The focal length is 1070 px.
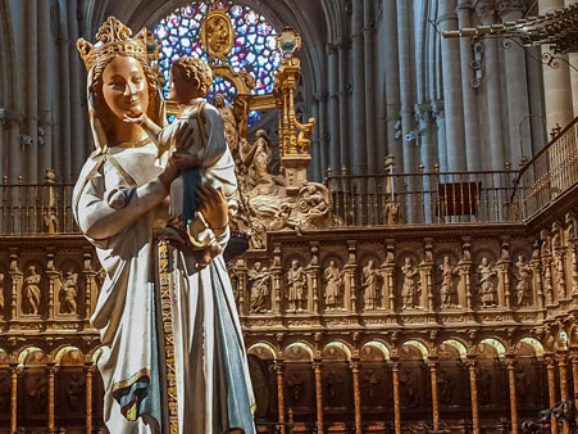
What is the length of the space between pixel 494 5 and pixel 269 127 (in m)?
29.8

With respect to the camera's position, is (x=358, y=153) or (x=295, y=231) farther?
(x=358, y=153)

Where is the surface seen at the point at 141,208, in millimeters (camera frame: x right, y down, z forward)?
(-513, -29, 3703)

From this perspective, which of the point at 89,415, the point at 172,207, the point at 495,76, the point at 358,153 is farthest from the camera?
the point at 358,153

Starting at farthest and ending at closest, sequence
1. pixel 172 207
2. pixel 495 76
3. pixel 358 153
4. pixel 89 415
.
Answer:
pixel 358 153
pixel 495 76
pixel 89 415
pixel 172 207

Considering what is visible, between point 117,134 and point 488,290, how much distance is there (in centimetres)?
1416

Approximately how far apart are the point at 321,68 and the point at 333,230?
30.0 metres

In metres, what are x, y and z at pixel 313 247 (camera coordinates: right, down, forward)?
(0.39, 0.50, 17.75)

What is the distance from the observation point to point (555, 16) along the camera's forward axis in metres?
15.9

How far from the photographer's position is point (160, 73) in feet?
14.0

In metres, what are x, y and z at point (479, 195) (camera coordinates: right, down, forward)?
(3.36, -0.37, 19.46)

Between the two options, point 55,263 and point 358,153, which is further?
point 358,153

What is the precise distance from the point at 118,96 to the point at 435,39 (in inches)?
1042

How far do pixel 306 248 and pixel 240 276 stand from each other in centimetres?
123

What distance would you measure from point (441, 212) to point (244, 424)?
15775mm

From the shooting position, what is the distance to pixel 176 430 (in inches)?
140

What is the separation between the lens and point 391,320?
57.4ft

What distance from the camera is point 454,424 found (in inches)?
672

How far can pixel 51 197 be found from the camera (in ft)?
58.9

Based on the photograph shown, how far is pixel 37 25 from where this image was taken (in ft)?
99.0

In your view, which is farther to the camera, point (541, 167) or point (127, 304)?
point (541, 167)

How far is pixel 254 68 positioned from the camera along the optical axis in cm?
4833

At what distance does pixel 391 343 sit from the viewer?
17.4 m
